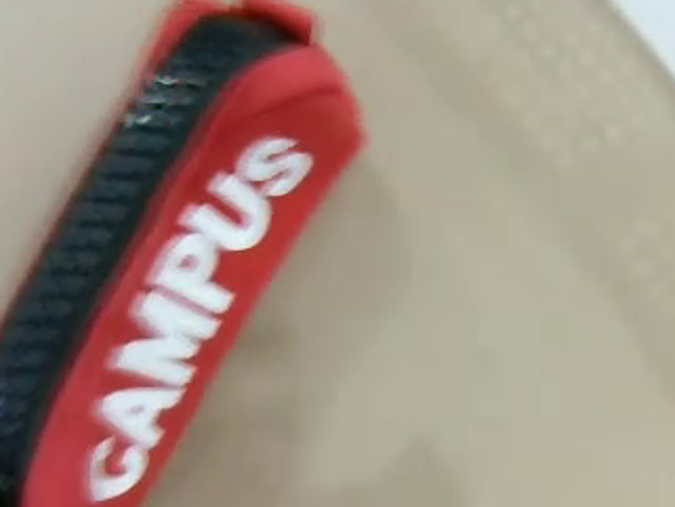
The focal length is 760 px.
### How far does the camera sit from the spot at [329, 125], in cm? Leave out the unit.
27.9

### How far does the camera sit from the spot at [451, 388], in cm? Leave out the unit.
31.8

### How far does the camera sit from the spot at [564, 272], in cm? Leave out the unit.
33.0

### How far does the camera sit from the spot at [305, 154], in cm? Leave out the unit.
28.5

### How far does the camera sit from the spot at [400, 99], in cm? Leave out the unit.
33.5

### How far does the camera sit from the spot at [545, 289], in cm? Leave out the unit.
32.8

